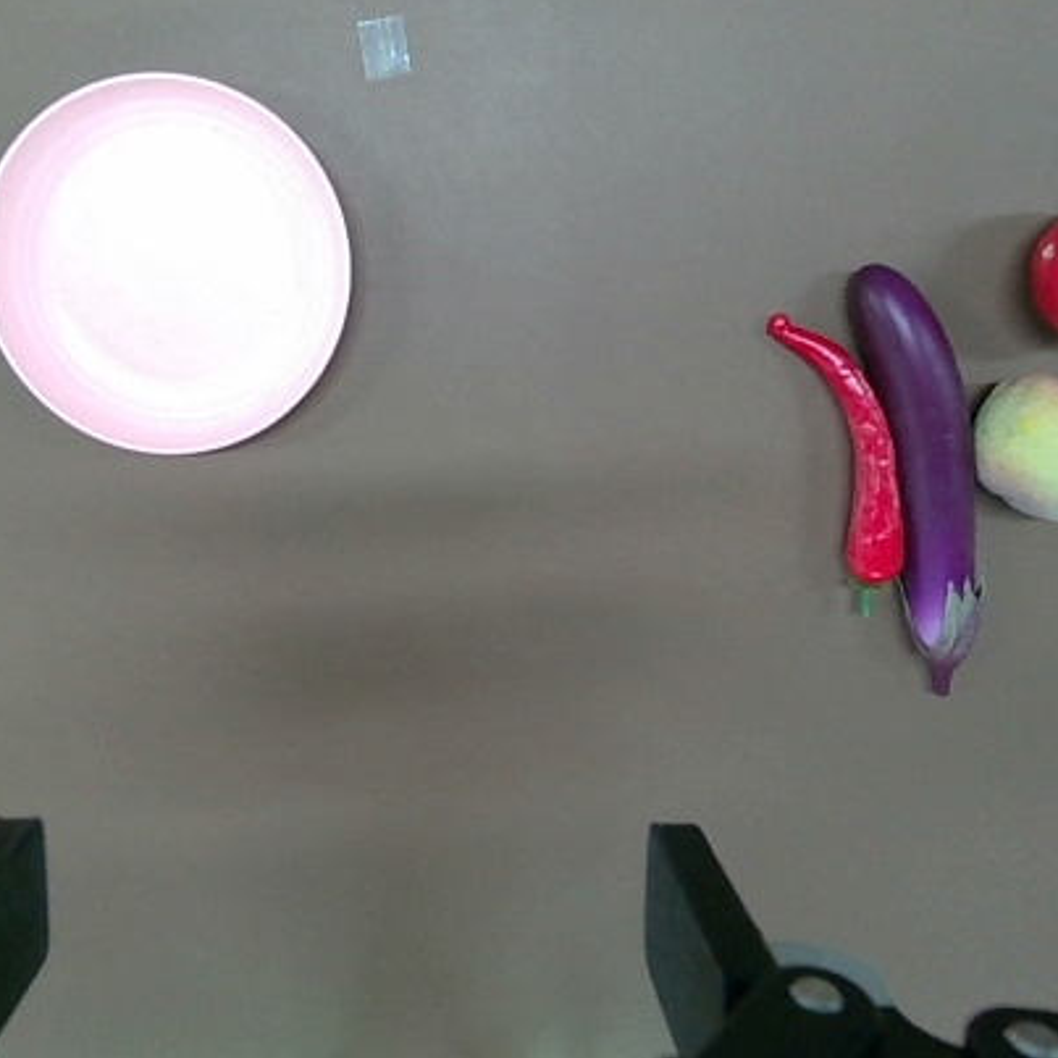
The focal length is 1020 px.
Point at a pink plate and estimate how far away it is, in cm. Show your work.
Location: (164, 240)
Endpoints: (164, 74), (164, 452)
Apparent span = 452 − 74 = 378 px
Physical span ≈ 19.7 cm
Distance from the camera = focal length × physical span ÷ apparent span = 1020 × 19.7 ÷ 378 = 53.2 cm
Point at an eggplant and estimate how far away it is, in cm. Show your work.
Location: (907, 350)
Endpoints: (893, 271), (963, 656)
Apparent span = √((963 − 893)² + (656 − 271)²) = 391 px
Physical span ≈ 21.8 cm
Distance from the camera = focal length × physical span ÷ apparent span = 1020 × 21.8 ÷ 391 = 56.9 cm
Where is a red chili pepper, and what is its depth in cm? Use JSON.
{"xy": [875, 507], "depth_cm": 55.4}
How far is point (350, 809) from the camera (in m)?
0.619
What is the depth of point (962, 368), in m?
0.564
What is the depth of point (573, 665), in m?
0.599
